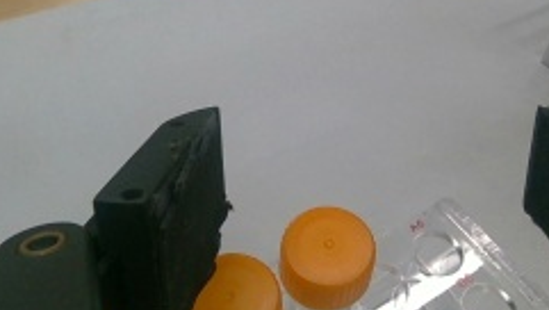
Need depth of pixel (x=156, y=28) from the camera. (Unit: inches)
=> 14.3 in
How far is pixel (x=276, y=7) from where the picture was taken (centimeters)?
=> 37.9 cm
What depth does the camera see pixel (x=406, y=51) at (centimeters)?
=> 34.5 cm
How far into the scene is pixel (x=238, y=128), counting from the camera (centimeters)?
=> 29.8 cm
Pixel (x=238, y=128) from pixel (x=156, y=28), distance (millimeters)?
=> 118 mm
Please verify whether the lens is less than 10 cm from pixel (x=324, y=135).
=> No
